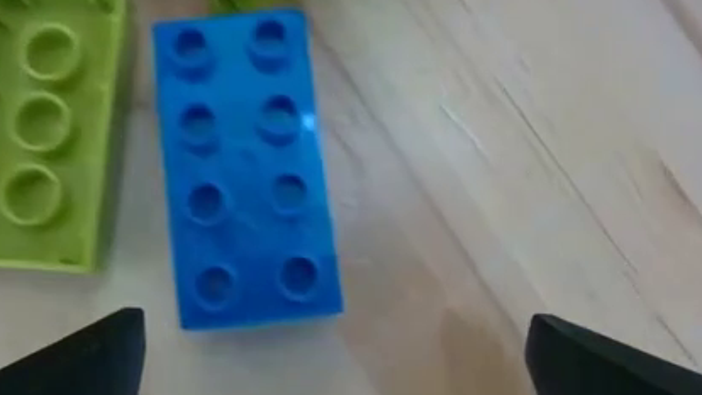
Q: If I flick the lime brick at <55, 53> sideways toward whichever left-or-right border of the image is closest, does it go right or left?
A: left
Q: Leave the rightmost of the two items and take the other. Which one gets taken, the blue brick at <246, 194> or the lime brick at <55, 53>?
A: the lime brick
